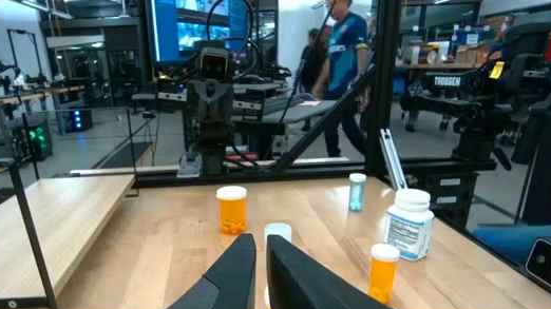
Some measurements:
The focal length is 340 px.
> I need the length of the bottle seen at (407, 232). Report lengths in cm. Answer in a sentence.
The maximum extent of the bottle seen at (407, 232) is roughly 8.8 centimetres.
> I want the one farther from the camera, the cap seen at (384, 252) or the bottle seen at (407, 232). Answer in a sentence.
In this photo, of the cap seen at (384, 252) and the bottle seen at (407, 232), the more distant one is the bottle.
